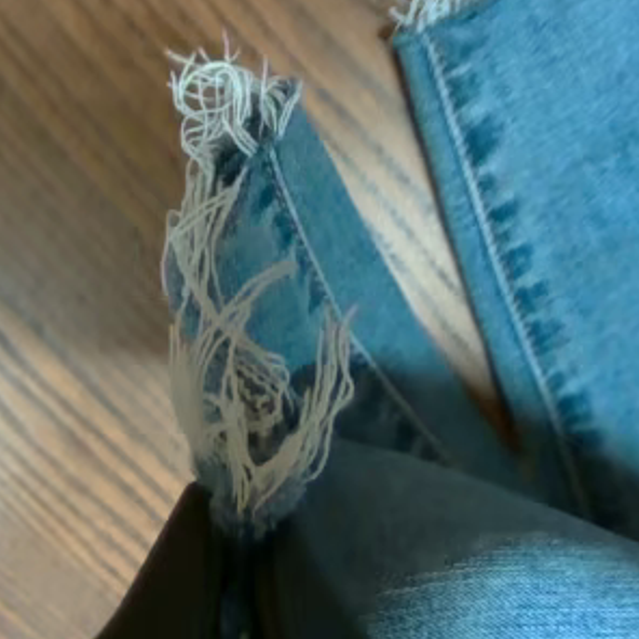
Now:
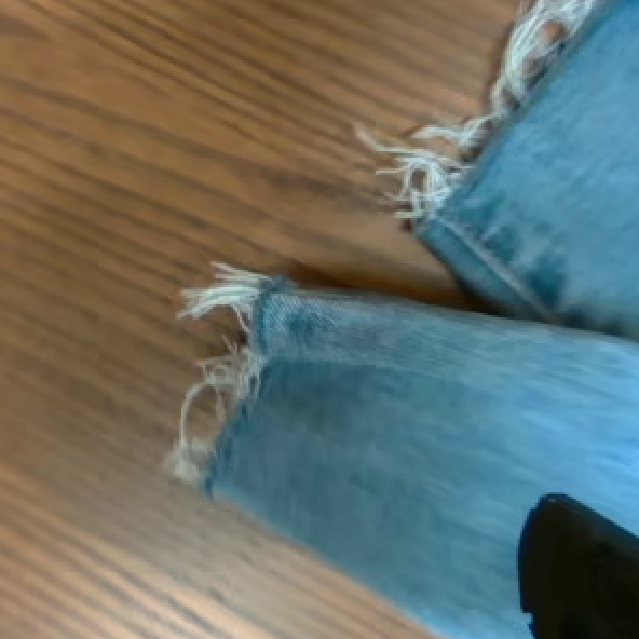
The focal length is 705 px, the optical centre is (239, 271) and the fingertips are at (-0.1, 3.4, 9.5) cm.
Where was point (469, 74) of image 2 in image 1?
out of view
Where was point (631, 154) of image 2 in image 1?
[607, 53]
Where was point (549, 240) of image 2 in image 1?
[501, 103]
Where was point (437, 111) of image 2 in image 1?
out of view
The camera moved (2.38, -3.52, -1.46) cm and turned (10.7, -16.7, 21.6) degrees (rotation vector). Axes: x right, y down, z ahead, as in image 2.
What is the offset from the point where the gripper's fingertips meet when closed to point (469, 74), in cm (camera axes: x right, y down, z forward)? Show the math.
Same point in image 1: out of view, so can't triangulate
Estimated depth ≈ 17.8 cm
Right of the camera = (x - centre x) * depth / focal length = (469 - 239) * 17.8 / 705 = 5.8 cm
Down from the camera = (y - centre y) * depth / focal length = (74 - 271) * 17.8 / 705 = -5.0 cm
Offset = (right, down, depth) - fingertips = (5.8, -5.0, 17.8) - (-0.1, 3.4, 9.5) = (5.9, -8.4, 8.3) cm
Between the fingers? no
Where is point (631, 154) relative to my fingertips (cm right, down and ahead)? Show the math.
Same point in image 1: (607, 53)
Lens distortion: small
With the camera's turn undone = (607, 53) rotated by (-10.7, 16.7, -21.6) degrees = (776, -15)
Disparity in y = -15 - 154 = -169 px
Pixels from centre = -15 - 271 = -286 px
Depth = (focal length * move down - pixels from centre * move ahead) / disparity = (705 * (-3.52) - (-286) * (-1.46)) / (-169) = (-2481.6 - 417.56) / (-169) = -2899.16 / (-169) = 17.2 cm
Right of the camera = (x - centre x) * depth / focal length = (631 - 239) * 17.2 / 705 = 9.6 cm
Down from the camera = (y - centre y) * depth / focal length = (154 - 271) * 17.2 / 705 = -2.9 cm
Offset = (right, down, depth) - fingertips = (9.6, -2.9, 17.2) - (-0.1, 3.4, 9.5) = (9.7, -6.3, 7.7) cm
Between the fingers? no
